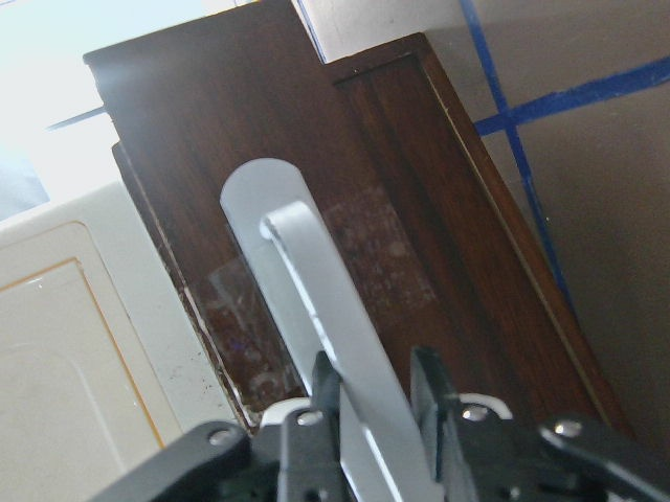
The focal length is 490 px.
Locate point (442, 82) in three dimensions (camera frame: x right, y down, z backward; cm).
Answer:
(6.3, -10.6, -31.0)

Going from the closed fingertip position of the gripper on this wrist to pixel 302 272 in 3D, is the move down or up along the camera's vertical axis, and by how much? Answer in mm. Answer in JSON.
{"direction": "up", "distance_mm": 32}

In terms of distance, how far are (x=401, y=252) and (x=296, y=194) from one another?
0.191 ft

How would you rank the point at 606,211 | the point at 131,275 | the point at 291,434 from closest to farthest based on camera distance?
the point at 291,434 → the point at 606,211 → the point at 131,275

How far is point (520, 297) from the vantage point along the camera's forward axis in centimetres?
29.8

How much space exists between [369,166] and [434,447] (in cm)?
10.7

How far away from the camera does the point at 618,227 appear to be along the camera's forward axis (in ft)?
0.79

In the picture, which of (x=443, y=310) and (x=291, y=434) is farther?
(x=443, y=310)

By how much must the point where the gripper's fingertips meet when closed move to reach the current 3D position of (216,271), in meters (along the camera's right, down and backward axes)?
(-0.057, -0.031, -0.017)

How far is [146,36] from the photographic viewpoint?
180 millimetres

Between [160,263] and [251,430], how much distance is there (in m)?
0.12

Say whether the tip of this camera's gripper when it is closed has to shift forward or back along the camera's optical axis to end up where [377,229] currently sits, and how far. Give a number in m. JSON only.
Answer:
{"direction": "forward", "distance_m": 0.034}

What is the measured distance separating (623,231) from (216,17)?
8.22 inches

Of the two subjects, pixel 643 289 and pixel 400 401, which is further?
pixel 643 289

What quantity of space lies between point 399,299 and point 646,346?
0.501 feet

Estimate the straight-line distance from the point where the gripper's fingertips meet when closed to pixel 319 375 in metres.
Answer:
0.03

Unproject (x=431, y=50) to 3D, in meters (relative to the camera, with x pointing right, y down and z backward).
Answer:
(0.056, -0.126, -0.311)

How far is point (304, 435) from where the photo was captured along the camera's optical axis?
0.10m

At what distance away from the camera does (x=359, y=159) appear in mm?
189

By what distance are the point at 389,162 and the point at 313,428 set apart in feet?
0.71

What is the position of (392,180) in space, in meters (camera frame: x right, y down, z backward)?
(0.029, -0.041, -0.296)

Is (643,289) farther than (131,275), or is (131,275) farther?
(131,275)

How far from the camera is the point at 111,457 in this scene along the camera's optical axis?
0.25 meters

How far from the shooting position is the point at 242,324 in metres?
0.18

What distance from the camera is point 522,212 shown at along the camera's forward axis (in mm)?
304

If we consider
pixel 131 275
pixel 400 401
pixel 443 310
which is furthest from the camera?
pixel 443 310

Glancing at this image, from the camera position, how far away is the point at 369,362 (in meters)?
0.14
